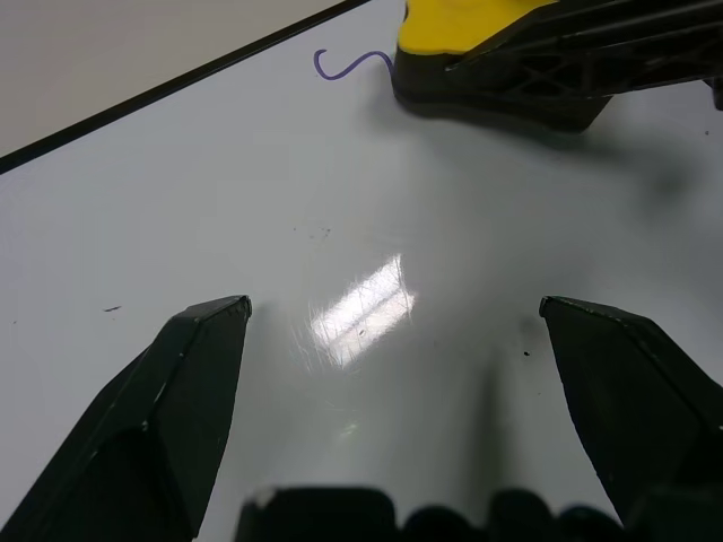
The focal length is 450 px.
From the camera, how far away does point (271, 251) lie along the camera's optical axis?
0.434ft

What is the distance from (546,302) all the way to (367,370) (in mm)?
47

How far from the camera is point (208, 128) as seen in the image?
0.15 metres

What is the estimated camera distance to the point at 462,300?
0.13m

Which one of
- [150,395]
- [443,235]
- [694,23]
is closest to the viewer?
[150,395]

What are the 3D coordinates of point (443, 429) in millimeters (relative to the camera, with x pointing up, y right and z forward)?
(-39, 20, 110)

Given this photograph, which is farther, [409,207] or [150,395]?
[409,207]

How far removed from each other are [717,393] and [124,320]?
12.9cm

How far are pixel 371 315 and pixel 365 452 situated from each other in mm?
36

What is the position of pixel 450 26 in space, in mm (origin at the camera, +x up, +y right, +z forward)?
(74, 27, 133)

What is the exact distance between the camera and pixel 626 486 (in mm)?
73

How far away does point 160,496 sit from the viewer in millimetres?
64

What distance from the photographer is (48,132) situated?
15.0 cm

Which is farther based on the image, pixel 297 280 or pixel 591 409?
pixel 297 280

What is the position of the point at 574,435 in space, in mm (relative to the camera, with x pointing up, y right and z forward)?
(-40, 52, 109)

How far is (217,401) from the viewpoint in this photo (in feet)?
0.26

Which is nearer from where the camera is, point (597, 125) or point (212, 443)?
point (212, 443)

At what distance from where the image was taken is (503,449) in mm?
108

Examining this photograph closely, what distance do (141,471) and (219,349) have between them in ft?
0.08

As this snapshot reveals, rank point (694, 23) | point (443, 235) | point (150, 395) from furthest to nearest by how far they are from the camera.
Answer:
point (443, 235)
point (694, 23)
point (150, 395)

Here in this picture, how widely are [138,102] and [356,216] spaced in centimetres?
9.1

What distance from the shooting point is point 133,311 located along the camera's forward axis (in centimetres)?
12.2

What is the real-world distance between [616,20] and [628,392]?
0.276 feet
